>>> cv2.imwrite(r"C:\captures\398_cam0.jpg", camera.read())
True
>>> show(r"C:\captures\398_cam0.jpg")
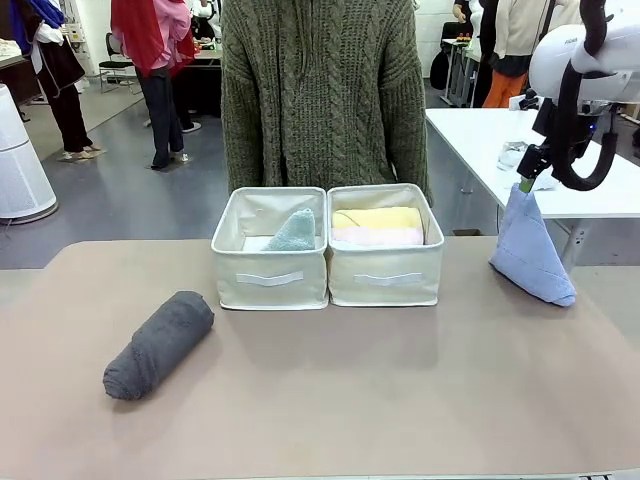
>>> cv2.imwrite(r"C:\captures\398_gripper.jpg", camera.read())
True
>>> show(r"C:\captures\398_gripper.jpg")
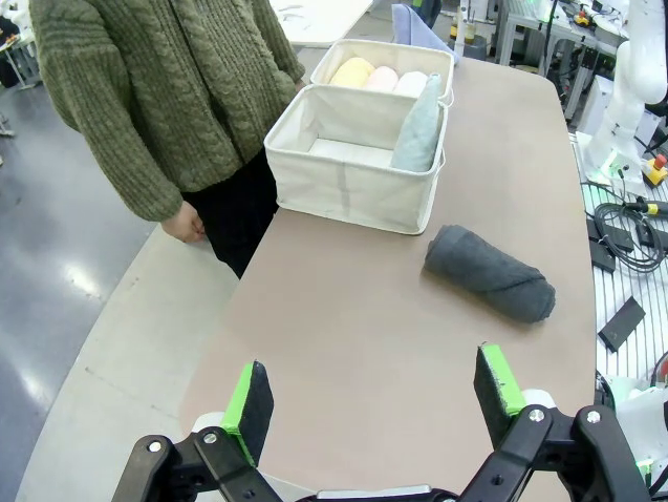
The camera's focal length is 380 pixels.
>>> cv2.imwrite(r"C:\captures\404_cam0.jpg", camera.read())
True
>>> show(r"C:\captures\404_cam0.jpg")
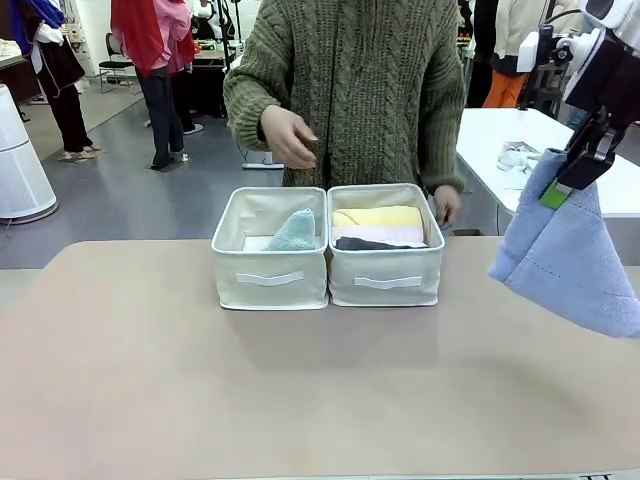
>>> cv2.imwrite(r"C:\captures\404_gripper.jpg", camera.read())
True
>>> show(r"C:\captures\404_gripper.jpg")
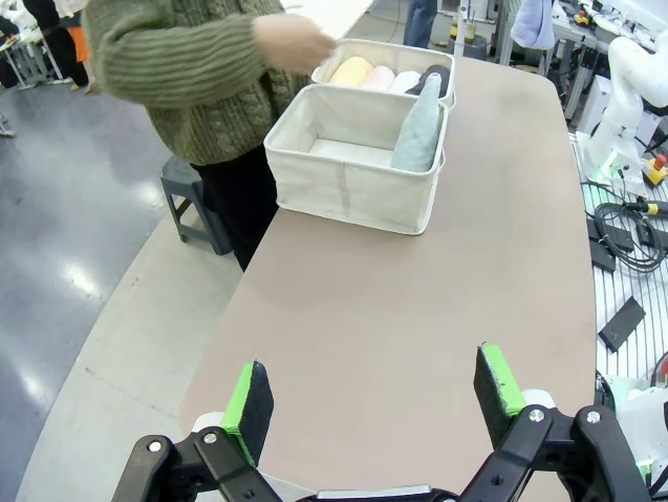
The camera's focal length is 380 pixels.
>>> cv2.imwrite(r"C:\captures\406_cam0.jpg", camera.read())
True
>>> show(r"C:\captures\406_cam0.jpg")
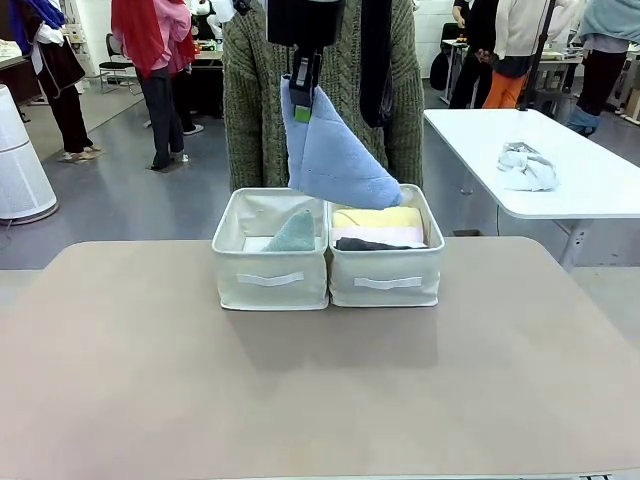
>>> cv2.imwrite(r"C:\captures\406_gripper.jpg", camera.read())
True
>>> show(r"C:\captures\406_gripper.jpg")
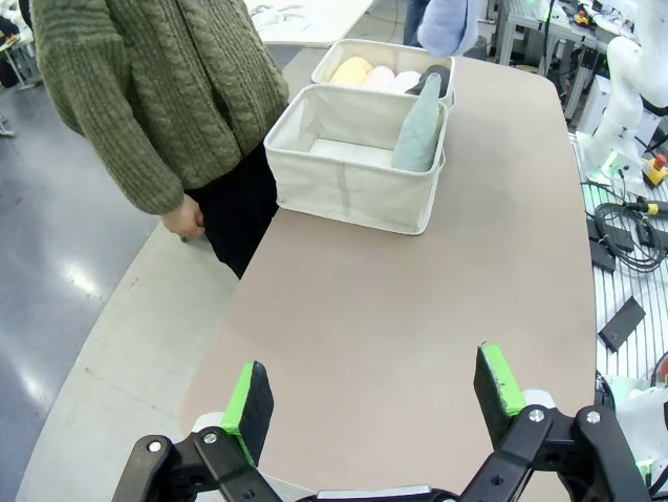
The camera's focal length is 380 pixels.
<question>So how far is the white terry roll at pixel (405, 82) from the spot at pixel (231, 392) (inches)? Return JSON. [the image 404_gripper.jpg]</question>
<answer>{"result_in": 28.2}</answer>
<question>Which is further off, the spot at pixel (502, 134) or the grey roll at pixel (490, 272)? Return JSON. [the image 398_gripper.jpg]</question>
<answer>{"result": "spot at pixel (502, 134)"}</answer>
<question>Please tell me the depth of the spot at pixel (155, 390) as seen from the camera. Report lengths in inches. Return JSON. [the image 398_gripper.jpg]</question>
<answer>{"result_in": 52.7}</answer>
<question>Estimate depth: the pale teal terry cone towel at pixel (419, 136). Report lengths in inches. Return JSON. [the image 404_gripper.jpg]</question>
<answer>{"result_in": 23.6}</answer>
